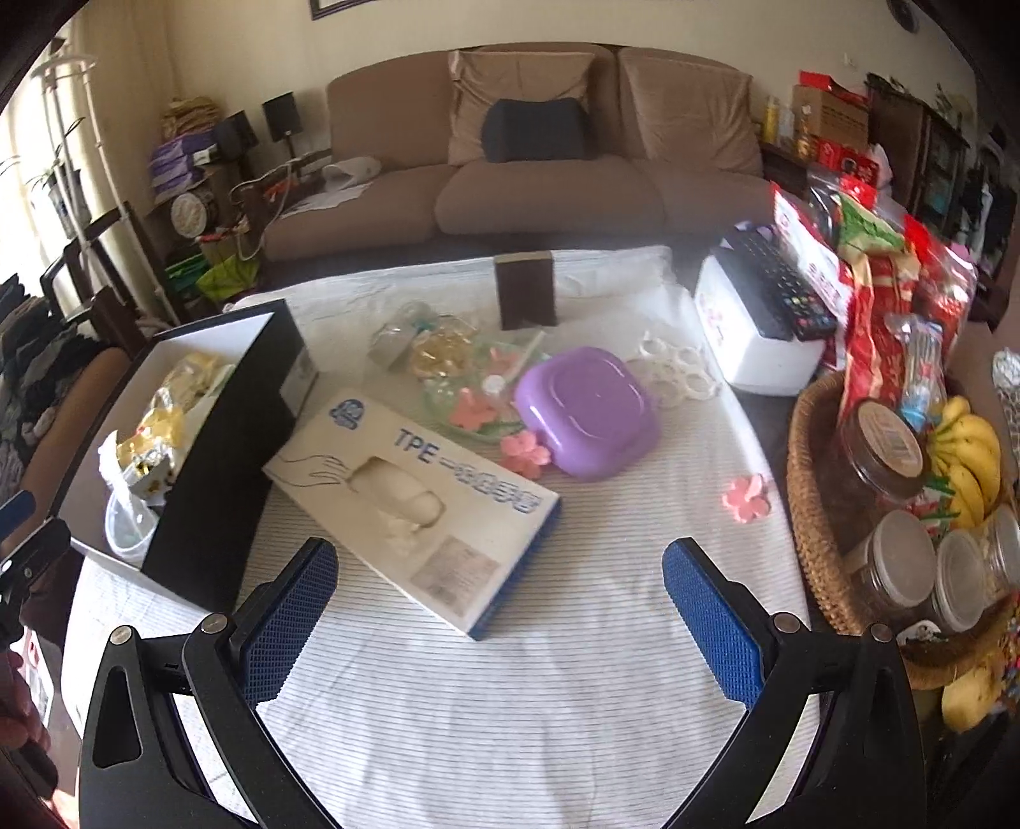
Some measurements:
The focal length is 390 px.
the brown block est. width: 0.068 meters
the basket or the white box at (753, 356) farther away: the white box
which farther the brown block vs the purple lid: the brown block
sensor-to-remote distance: 0.305 meters
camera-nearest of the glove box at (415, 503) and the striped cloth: the striped cloth
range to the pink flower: 0.337 meters
